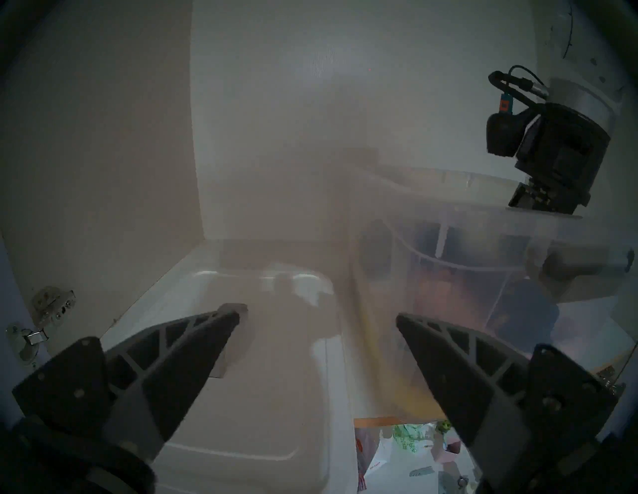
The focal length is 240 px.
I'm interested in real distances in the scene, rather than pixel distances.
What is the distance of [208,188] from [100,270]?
38.2cm

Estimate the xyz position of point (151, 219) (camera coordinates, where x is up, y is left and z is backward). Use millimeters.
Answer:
(51, 320, -439)

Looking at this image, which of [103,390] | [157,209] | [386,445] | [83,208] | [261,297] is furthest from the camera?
[386,445]

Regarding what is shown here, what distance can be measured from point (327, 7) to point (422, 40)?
9.69 inches

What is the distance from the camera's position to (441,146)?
0.62m

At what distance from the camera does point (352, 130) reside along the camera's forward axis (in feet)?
1.96

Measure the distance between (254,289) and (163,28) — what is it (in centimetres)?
55.6

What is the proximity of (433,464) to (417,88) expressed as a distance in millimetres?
1222

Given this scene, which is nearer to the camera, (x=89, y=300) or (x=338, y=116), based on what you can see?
(x=89, y=300)

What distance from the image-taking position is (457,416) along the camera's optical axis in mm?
66

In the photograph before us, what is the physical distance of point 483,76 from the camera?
54.1 centimetres

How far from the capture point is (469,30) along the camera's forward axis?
19.33 inches

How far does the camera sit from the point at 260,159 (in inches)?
24.24

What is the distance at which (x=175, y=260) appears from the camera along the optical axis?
537 mm

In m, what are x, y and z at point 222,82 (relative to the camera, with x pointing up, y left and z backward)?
(0.400, 0.231, -0.541)

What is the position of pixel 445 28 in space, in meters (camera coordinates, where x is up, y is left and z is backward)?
(0.551, -0.325, -0.493)

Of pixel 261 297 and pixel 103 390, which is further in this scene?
pixel 261 297

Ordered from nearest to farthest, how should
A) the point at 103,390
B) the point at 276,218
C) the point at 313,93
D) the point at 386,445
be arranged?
the point at 103,390 < the point at 313,93 < the point at 276,218 < the point at 386,445

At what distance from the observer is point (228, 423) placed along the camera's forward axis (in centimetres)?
20.8

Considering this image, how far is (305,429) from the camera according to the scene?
0.21 m

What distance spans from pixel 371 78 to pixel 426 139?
20.9 cm

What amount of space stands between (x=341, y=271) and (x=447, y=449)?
33.79 inches

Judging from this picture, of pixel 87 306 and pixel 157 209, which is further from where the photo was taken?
pixel 157 209
